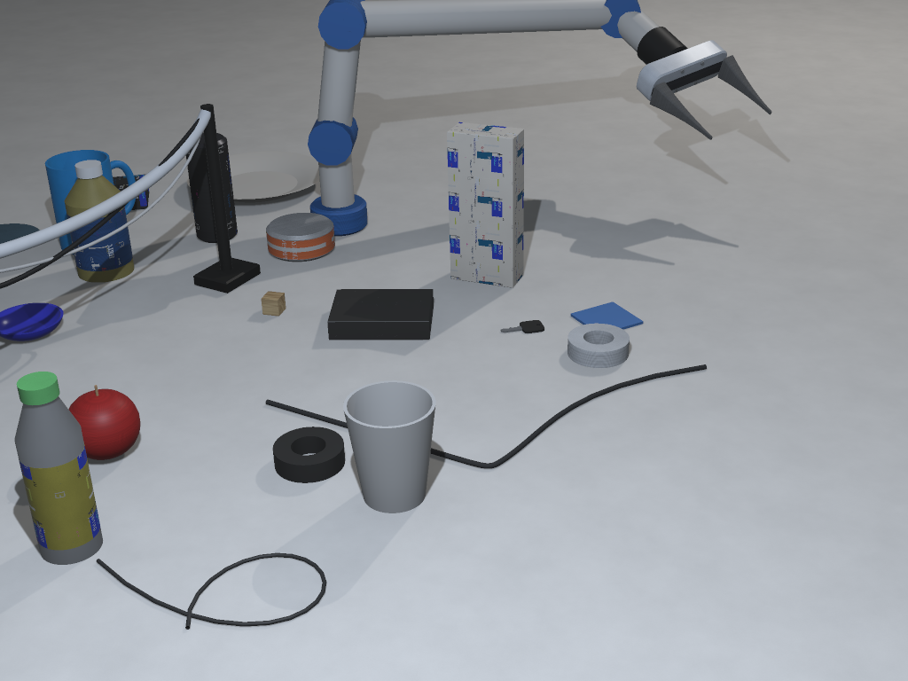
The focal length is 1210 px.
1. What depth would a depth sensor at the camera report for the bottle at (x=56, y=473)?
0.95 metres
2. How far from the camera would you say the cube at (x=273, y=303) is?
1.37 metres
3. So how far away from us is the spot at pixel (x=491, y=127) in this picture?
1.38 metres
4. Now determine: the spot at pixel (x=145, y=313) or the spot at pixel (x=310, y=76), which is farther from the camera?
the spot at pixel (x=310, y=76)
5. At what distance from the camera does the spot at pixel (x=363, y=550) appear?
0.99 metres
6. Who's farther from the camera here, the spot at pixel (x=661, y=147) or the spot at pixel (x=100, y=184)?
the spot at pixel (x=661, y=147)
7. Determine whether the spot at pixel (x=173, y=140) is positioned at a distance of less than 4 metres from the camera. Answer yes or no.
yes
